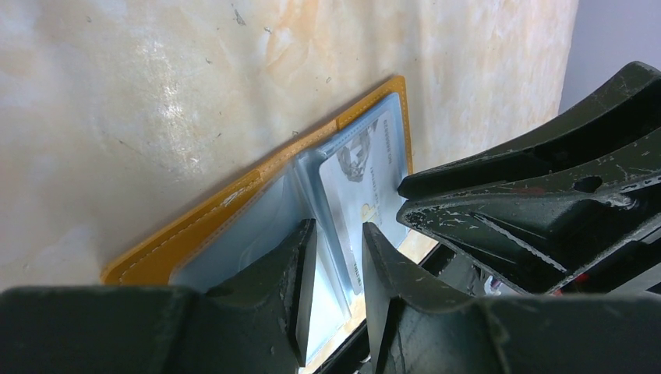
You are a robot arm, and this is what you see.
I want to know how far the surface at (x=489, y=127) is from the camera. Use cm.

Around 31.5 cm.

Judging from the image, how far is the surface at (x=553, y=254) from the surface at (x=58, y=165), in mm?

Just about 187 mm.

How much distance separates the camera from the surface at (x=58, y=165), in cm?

Somewhere near 8.2 cm.

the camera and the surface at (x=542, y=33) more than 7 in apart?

Yep.

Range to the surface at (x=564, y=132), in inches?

It's about 6.0 in away.

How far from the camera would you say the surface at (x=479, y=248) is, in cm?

About 17.3 cm.

